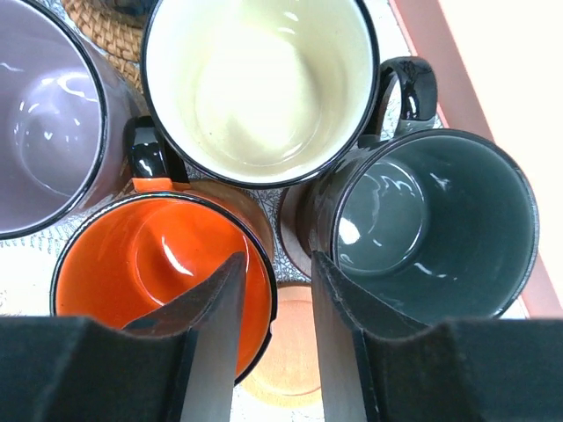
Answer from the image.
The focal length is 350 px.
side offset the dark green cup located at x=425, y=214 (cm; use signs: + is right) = 9
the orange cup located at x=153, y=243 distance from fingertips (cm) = 9
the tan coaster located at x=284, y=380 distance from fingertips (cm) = 13
